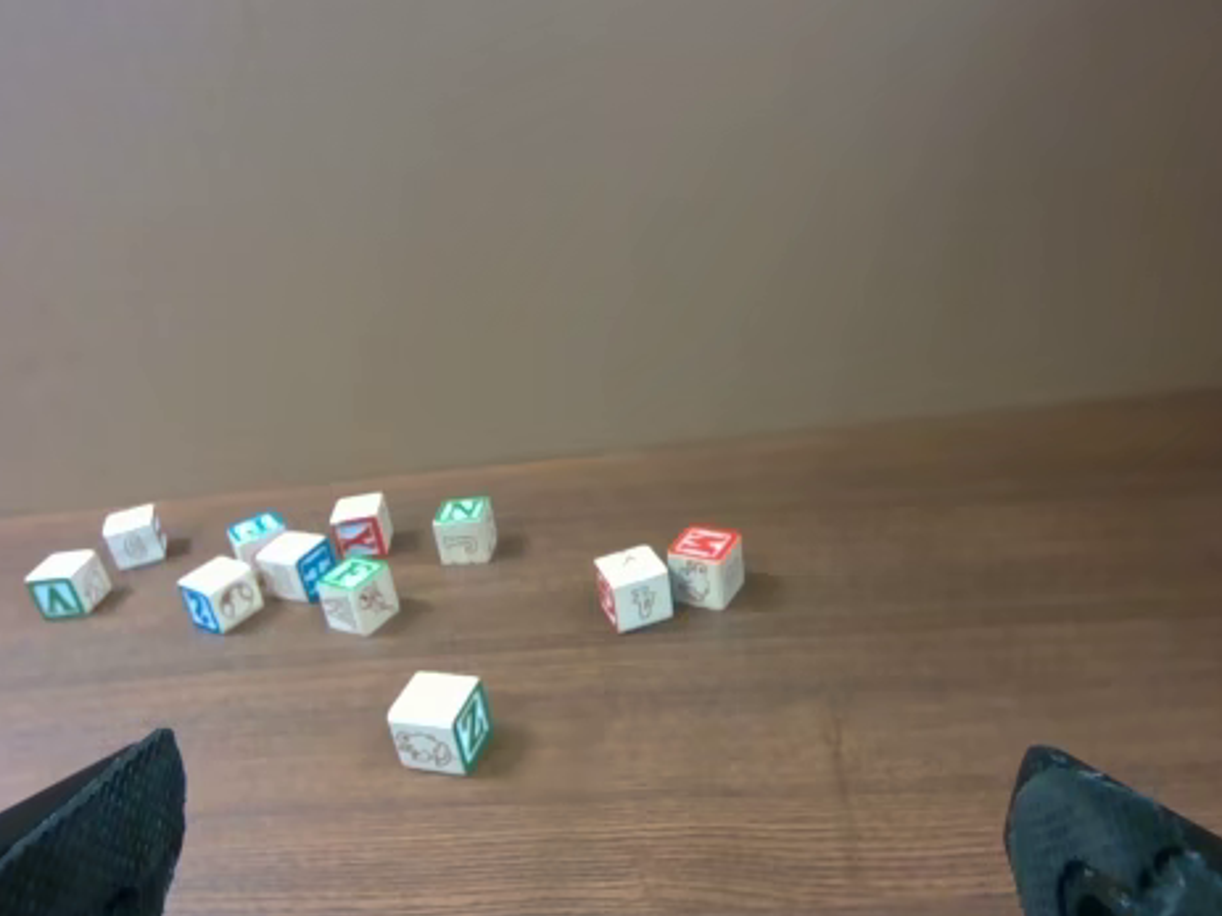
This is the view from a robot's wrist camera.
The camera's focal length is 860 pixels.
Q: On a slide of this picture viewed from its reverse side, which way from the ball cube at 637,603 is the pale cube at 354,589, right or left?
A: right
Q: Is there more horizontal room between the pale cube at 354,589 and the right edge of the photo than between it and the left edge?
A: yes
